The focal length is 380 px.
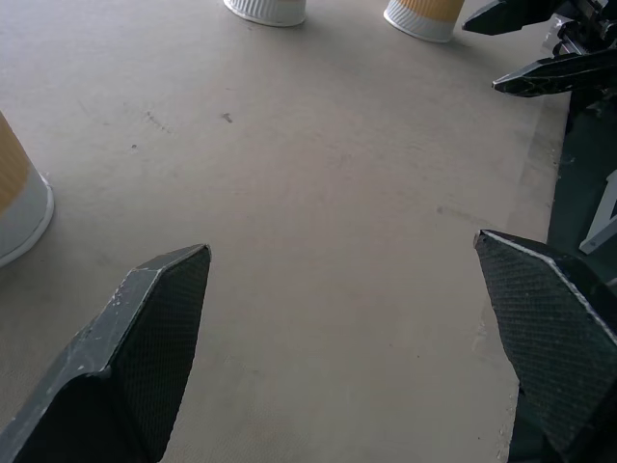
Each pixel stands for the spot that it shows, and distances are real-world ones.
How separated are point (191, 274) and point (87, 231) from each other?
7.8 cm

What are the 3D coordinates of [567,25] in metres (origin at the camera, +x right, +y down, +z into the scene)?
(0.196, -0.158, 0.284)

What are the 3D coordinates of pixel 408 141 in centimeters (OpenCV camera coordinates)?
(6.1, -5.7, 23.5)

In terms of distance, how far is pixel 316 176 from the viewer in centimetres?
19.2

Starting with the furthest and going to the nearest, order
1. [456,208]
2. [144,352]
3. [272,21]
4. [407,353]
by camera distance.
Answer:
[272,21] > [456,208] > [407,353] > [144,352]

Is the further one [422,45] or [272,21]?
[422,45]

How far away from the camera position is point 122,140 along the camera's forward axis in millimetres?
174

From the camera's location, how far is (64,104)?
0.179 metres

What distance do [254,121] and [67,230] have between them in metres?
0.110

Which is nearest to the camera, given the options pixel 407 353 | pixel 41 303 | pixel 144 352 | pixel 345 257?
pixel 144 352

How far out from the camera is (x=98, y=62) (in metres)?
0.209

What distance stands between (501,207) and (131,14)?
0.267 metres

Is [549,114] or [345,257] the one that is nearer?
[345,257]

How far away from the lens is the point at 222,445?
104 mm

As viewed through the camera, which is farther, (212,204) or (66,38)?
(66,38)

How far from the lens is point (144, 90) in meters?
0.202

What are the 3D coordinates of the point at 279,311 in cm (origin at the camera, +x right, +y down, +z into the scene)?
(-1.1, 2.8, 13.8)

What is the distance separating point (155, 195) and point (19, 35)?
14.3 cm

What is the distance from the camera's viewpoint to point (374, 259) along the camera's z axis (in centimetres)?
16.5

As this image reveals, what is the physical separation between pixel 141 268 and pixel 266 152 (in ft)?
0.422

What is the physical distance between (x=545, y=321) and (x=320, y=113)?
0.188 metres

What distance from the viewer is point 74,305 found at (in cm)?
12.2

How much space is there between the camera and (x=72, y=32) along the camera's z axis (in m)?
0.222
